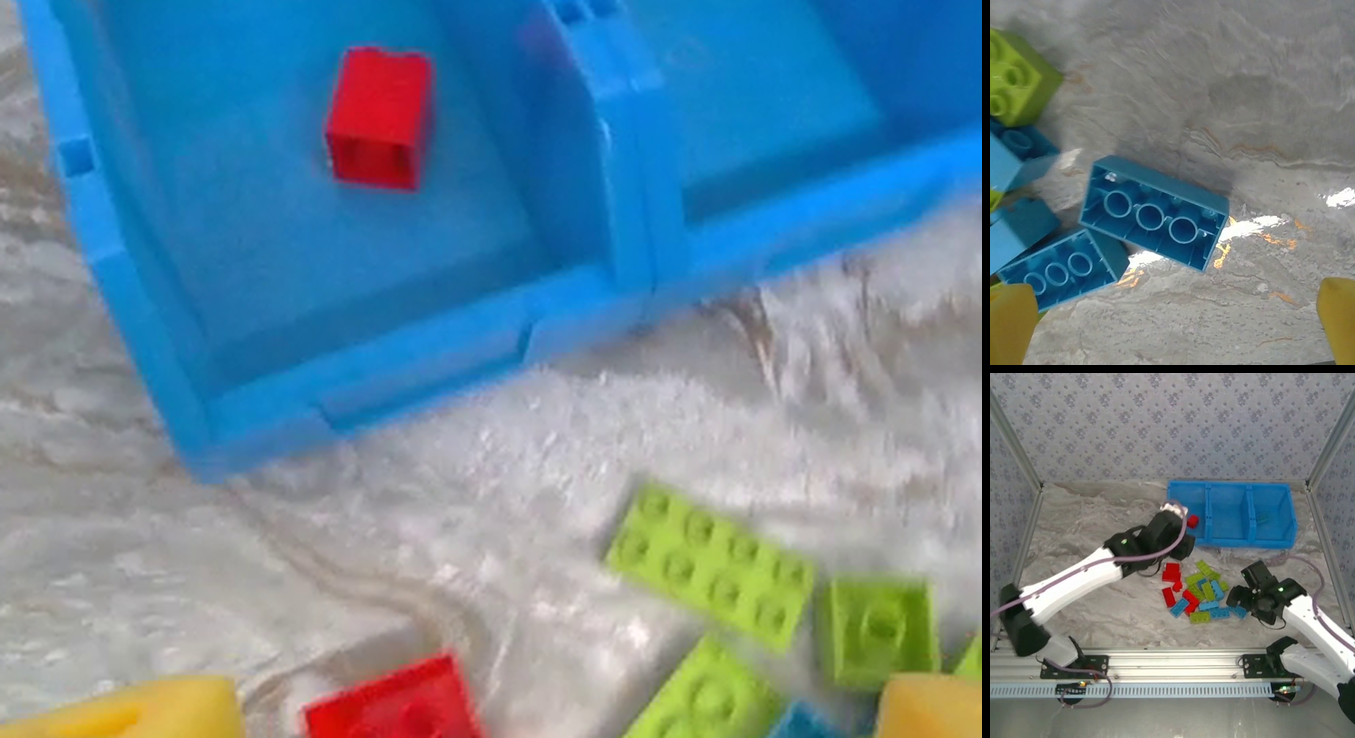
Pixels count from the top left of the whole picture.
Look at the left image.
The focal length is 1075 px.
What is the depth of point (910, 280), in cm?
40.6
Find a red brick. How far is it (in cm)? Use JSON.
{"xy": [380, 110], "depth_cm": 38.3}
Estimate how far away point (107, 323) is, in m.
0.380
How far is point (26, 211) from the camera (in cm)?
39.7
